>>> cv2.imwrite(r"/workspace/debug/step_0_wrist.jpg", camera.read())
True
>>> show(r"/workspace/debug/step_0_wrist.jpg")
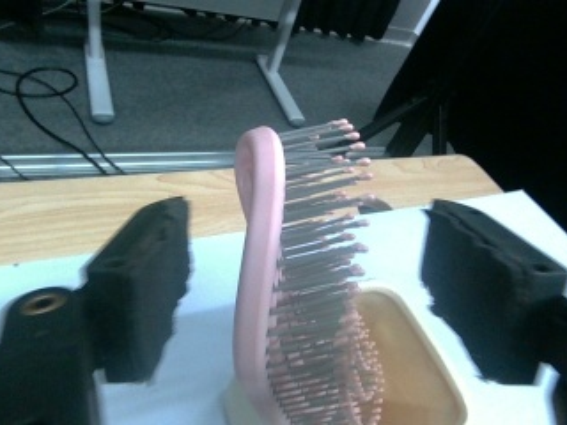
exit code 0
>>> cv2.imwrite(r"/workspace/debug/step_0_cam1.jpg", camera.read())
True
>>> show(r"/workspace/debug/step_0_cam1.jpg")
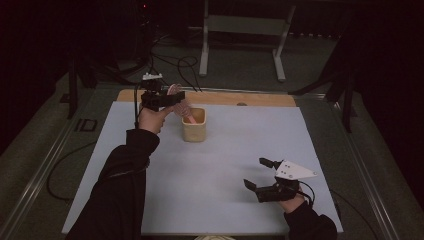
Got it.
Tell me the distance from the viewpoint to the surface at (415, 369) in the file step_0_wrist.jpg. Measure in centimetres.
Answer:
19.8 cm
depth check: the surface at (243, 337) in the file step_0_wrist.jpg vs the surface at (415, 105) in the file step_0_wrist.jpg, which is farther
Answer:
the surface at (415, 105) in the file step_0_wrist.jpg
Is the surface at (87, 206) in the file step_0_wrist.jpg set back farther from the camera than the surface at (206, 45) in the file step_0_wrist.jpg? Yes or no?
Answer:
no
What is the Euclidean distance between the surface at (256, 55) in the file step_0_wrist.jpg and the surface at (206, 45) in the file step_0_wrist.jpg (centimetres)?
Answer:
24.0 cm
